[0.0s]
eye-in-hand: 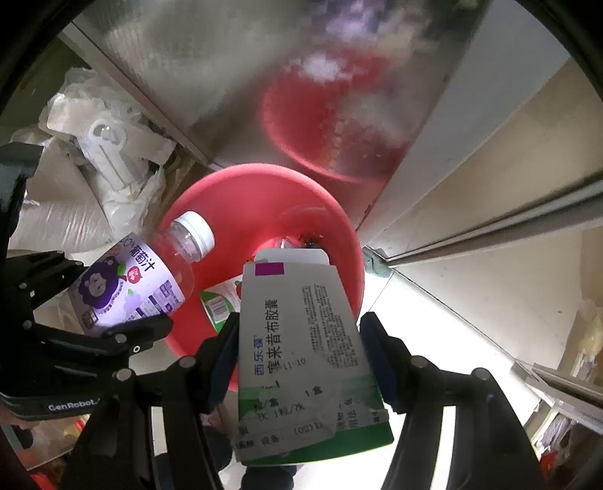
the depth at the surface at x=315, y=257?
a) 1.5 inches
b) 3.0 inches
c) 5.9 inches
c
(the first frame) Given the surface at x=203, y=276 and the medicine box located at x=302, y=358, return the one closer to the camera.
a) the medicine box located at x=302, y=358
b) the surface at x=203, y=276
a
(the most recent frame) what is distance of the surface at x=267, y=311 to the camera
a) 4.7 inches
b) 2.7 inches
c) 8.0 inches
a
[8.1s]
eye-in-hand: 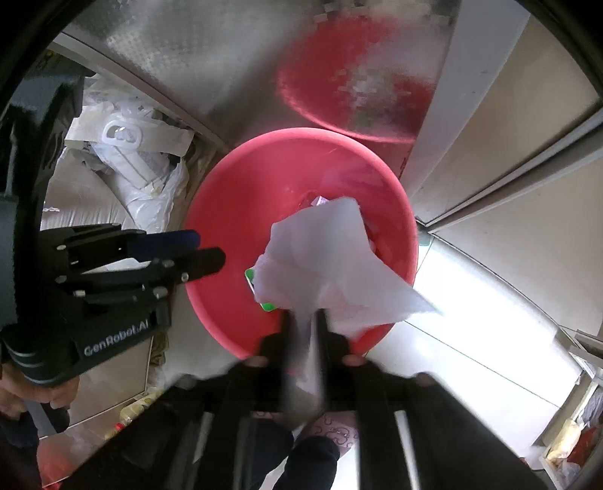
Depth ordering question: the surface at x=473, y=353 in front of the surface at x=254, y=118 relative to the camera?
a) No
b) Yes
a
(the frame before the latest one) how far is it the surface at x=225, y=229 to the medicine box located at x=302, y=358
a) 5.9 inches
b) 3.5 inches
a
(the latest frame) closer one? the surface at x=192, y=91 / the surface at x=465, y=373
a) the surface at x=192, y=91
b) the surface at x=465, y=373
a
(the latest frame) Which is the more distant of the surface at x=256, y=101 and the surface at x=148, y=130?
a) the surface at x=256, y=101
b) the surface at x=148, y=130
b
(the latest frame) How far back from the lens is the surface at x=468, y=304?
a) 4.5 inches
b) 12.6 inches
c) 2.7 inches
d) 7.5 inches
b
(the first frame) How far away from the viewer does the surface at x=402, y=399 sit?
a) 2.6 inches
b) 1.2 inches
a
